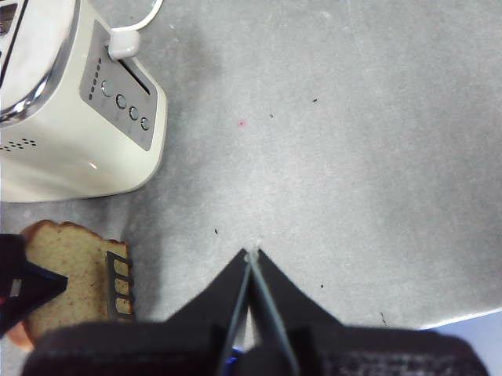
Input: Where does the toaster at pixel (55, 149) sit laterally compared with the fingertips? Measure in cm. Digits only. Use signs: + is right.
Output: -17.0
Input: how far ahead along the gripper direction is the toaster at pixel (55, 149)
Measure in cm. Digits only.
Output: 17.7
